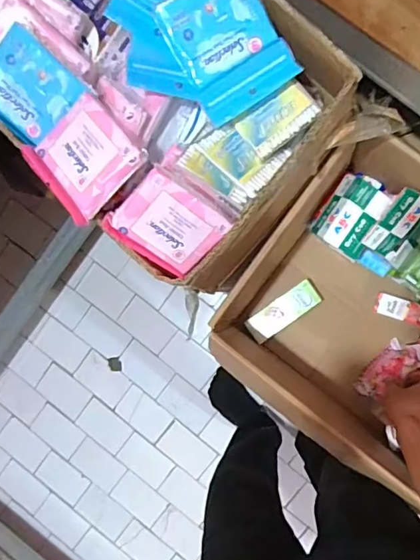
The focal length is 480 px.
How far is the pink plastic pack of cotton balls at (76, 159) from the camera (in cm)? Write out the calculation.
Opposite edges: (22, 145), (88, 223)
Actual span ≈ 9.8 cm
Span in the image = √((88 - 22)² + (223 - 145)²) = 102 px
Depth = focal length · actual span / span in the image = 480 · 9.8 / 102 = 46.1 cm
